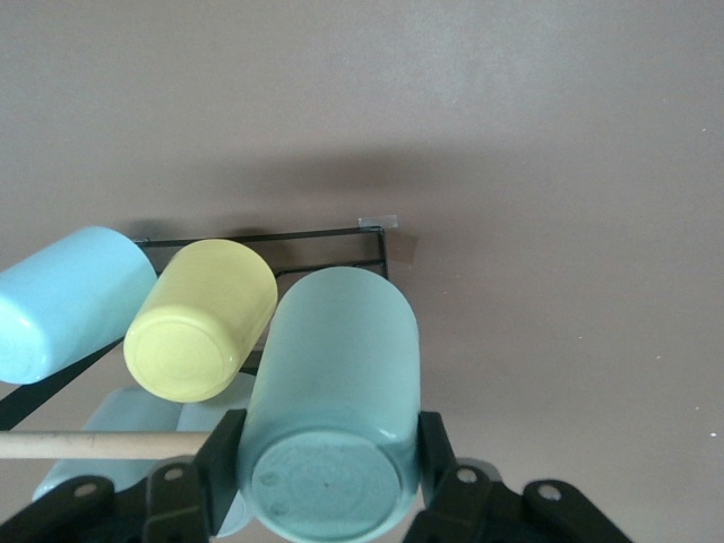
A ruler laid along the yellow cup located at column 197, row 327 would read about 10.2 centimetres.
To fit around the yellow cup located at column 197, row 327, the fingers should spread 6.1 centimetres.
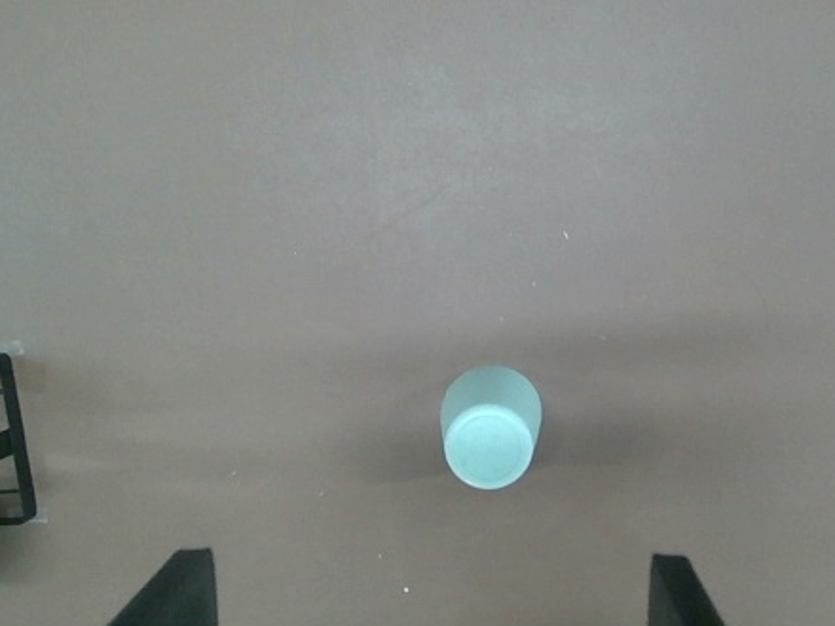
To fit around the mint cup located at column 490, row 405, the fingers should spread 6.3 centimetres.
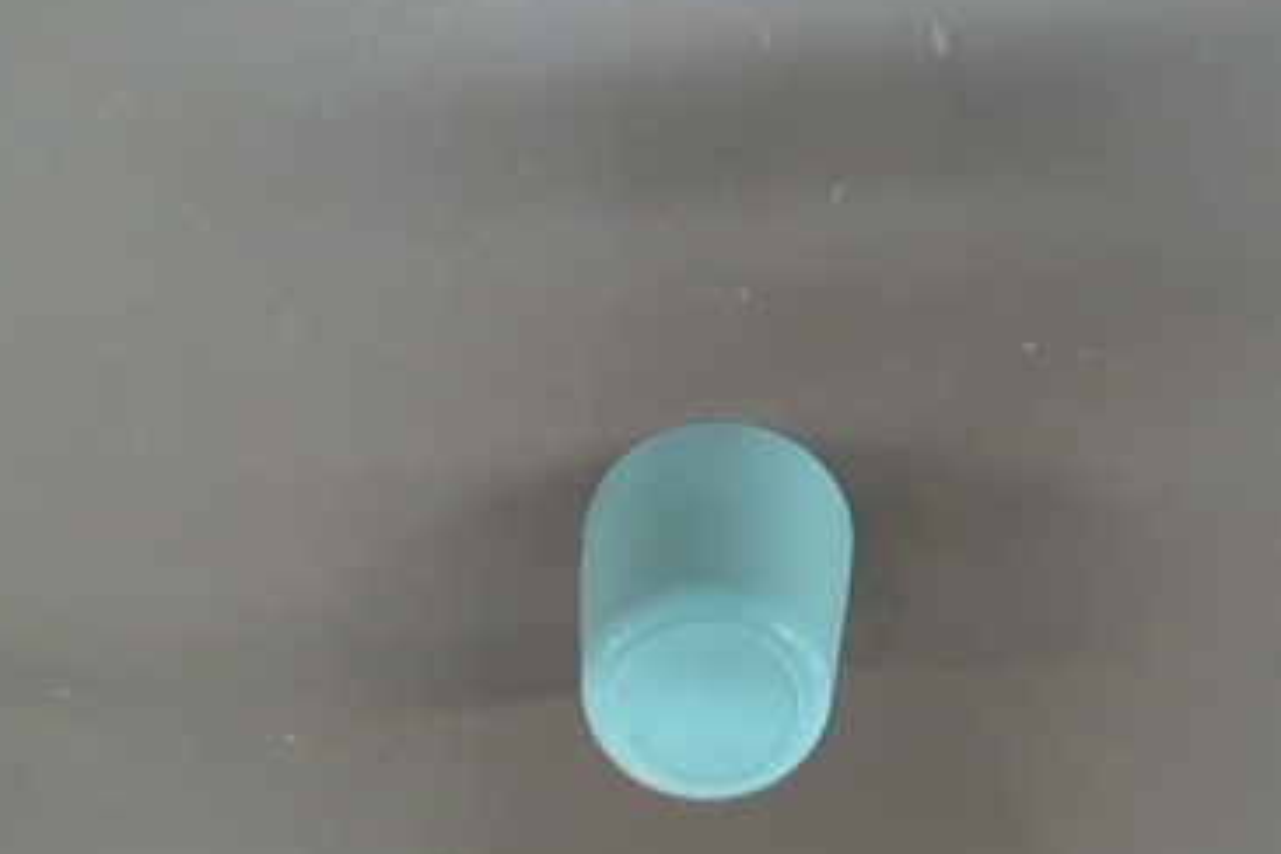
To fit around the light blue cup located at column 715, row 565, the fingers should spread 6.3 centimetres.
